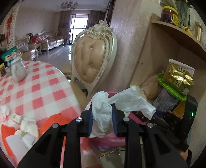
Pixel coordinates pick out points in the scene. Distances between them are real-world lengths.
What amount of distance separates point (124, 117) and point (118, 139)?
17.3 cm

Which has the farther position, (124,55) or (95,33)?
(95,33)

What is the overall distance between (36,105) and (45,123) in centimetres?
14.5

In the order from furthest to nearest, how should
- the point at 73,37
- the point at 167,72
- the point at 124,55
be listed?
the point at 73,37 → the point at 124,55 → the point at 167,72

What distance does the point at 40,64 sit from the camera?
0.50m

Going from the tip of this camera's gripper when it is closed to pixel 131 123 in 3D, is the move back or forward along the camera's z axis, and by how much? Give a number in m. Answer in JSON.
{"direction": "back", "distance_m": 0.063}

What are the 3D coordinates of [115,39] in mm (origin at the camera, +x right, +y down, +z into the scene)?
(76, -270, 417)

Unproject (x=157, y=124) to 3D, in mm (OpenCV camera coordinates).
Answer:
(125, 91, 131)

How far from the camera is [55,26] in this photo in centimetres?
353.7

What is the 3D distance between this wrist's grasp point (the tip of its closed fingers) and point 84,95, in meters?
0.62

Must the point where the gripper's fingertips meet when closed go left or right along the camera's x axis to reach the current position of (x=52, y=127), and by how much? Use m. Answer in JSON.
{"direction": "left", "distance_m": 0.050}

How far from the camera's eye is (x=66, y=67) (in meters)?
1.11

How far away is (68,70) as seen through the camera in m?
1.06

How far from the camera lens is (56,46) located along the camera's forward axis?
342.2 cm

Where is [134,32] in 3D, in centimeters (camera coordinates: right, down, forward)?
(14.7, -24.1, 28.7)

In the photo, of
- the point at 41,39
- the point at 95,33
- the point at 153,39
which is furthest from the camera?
the point at 41,39

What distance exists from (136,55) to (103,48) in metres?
0.23

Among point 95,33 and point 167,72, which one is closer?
point 167,72

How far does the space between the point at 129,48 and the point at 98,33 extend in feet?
1.05

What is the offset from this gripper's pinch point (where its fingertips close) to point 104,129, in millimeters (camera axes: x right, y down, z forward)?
(2, 29, -29)

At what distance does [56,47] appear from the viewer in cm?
390.5

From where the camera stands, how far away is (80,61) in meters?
0.62

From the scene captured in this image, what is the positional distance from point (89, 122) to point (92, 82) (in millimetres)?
526

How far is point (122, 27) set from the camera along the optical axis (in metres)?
0.45

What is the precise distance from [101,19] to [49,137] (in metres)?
5.26

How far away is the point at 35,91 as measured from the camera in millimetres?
284

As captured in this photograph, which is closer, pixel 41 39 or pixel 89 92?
pixel 89 92
